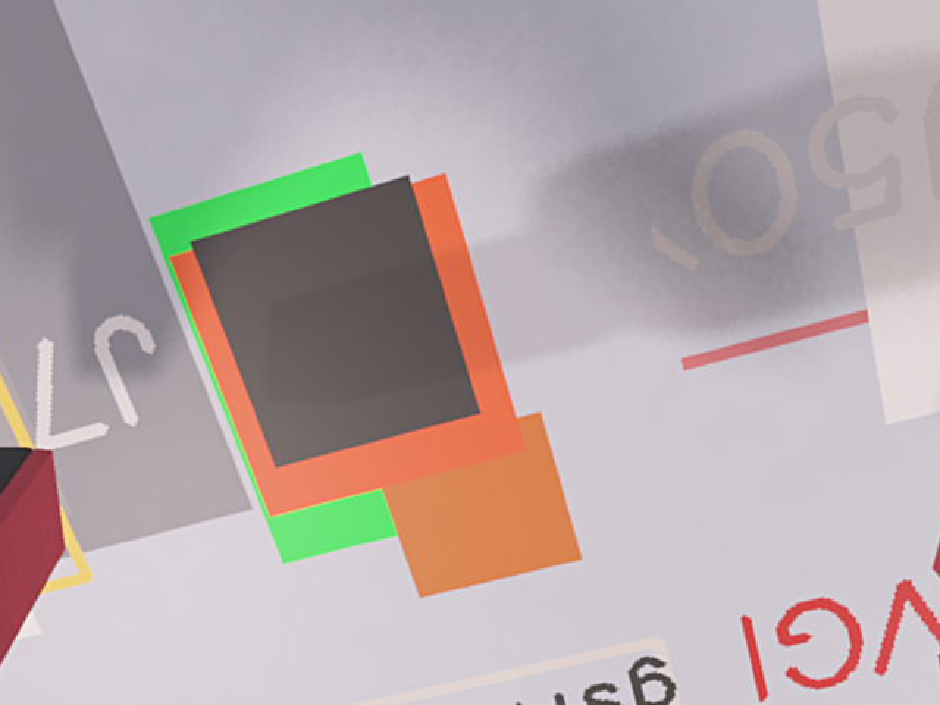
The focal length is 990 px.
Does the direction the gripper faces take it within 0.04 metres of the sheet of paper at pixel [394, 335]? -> yes
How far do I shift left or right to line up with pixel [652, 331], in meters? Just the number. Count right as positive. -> 0.021
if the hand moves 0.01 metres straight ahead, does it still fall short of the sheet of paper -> yes
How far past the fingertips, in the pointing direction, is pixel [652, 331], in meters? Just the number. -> 0.021
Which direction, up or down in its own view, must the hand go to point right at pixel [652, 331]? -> up
